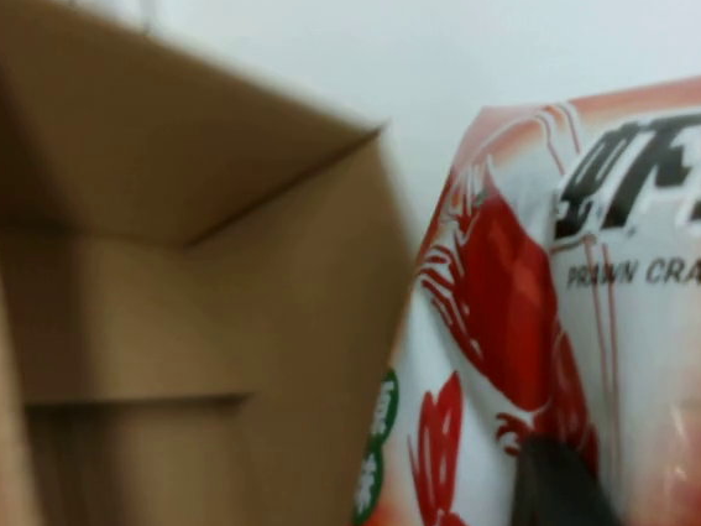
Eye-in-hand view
Q1. depth from camera for point (x=144, y=284)
A1. 39.5 centimetres

Q2. Find the depth of point (x=195, y=282).
A2. 41.5 centimetres

Q3. Can you tell how far point (x=27, y=128) is from the camera?
A3. 28.6 centimetres

Q4. Could you figure out which of point (x=11, y=50) and point (x=401, y=256) is farther away?
A4. point (x=401, y=256)

Q5. From this vantage point, how far off is point (x=558, y=511)?
A5. 9.1 centimetres

Q6. Is point (x=418, y=202) nearer than 70 centimetres to the camera or not? (Y/N)
A6. Y

Q7. What's the length of the vector from point (x=401, y=256) to point (x=418, y=202)?
A7. 3.5 centimetres

Q8. Point (x=195, y=282) from point (x=558, y=511), distance?
A8. 34.4 centimetres

